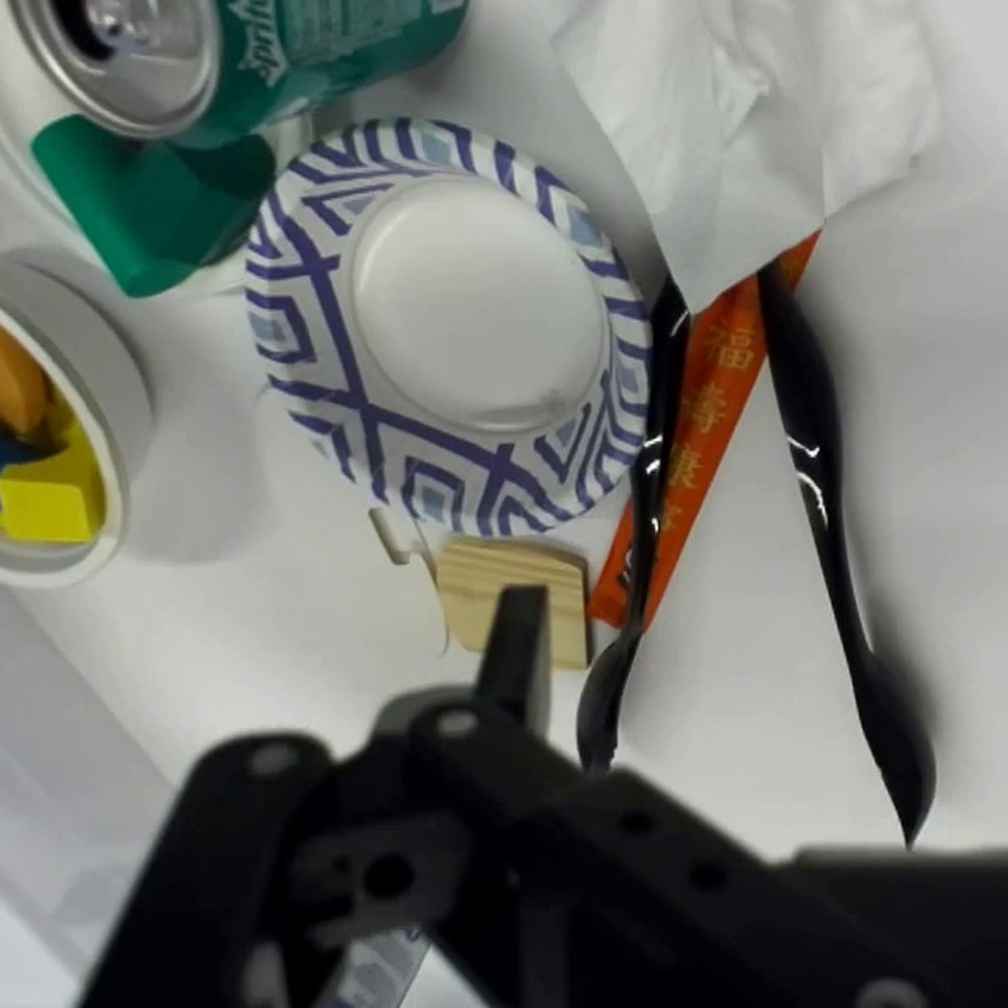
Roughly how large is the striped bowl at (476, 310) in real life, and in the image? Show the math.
Real size: about 15.1 cm
Edges: (328, 136), (569, 519)
Size in pixels = sqrt((569 - 328)^2 + (519 - 136)^2) = 453 px
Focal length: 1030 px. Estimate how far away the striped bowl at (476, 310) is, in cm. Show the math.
Depth = focal length * real size / size in pixels = 1030 * 15.1 / 453 = 34.3 cm
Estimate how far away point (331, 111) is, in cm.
35.2
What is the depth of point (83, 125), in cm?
36.3
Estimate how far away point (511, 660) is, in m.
0.13
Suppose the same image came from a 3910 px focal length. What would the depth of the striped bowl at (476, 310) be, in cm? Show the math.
Depth = focal length * real size / size in pixels = 3910 * 15.1 / 453 = 130.3 cm
